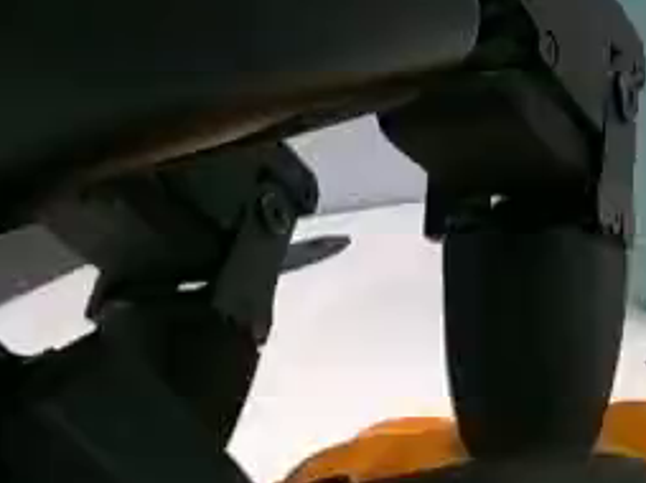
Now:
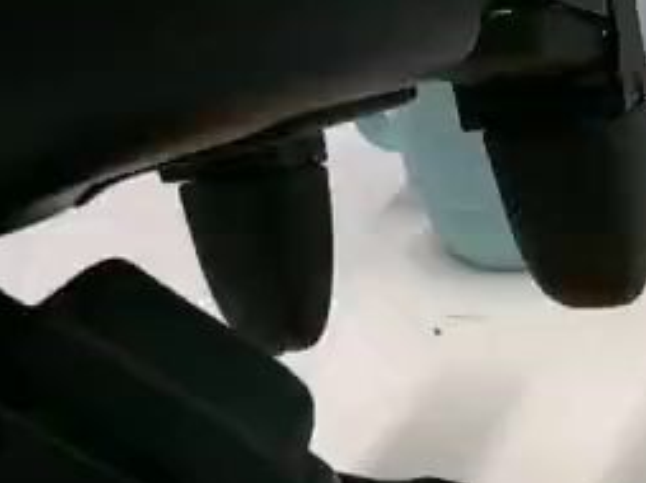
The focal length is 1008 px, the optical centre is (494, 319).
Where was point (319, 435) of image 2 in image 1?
hidden
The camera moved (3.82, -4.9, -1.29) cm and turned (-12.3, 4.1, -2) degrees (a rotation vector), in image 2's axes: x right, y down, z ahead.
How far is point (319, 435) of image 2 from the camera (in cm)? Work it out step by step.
Match in image 1: hidden, so can't triangulate
Estimated depth: about 25.4 cm
